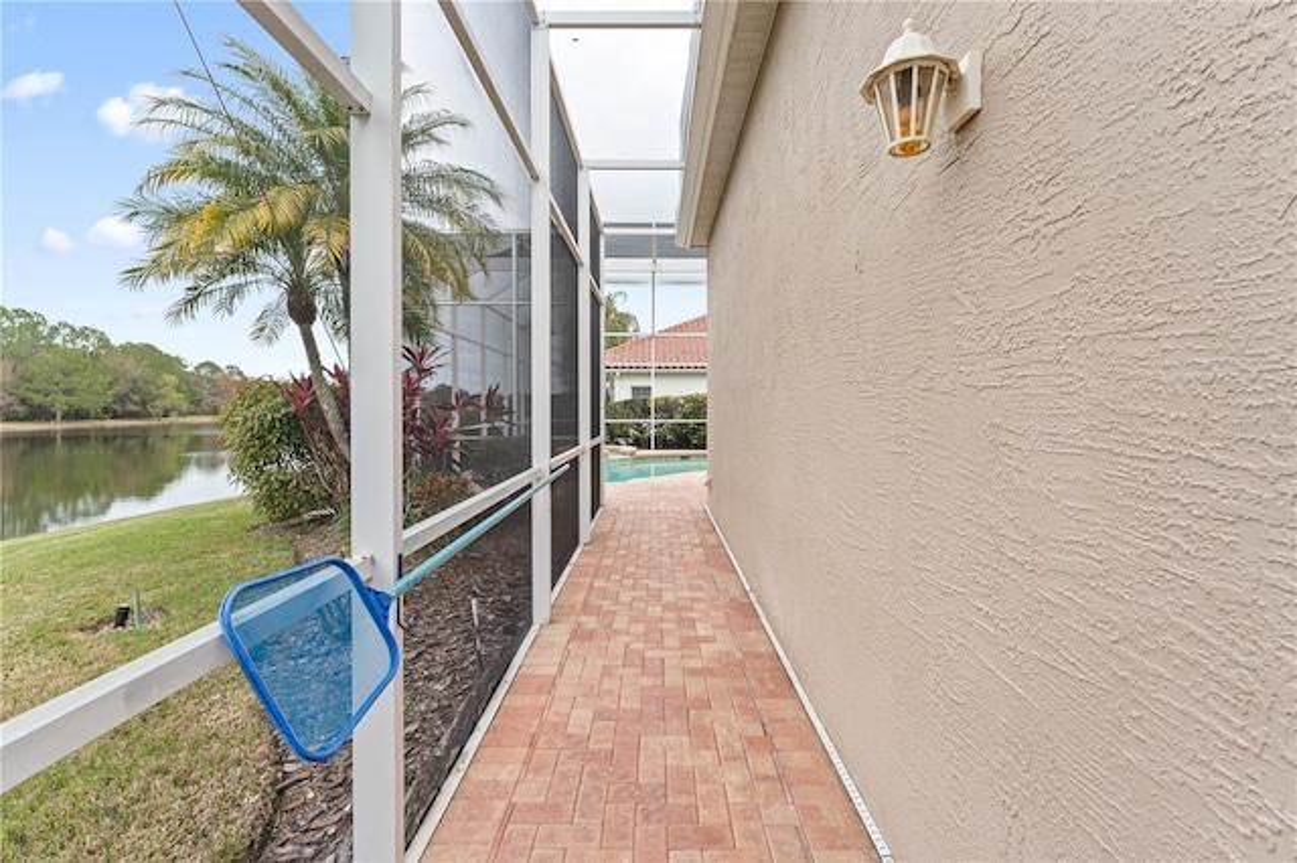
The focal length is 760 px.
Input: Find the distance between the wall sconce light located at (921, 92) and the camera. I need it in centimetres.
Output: approximately 196.5cm
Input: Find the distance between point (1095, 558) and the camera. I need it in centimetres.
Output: approximately 152.6cm
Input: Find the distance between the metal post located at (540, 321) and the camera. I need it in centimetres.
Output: approximately 494.3cm
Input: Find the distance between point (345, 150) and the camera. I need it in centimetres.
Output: approximately 226.8cm
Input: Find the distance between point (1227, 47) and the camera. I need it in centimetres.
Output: approximately 126.5cm
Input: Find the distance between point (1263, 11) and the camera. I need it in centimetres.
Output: approximately 121.5cm
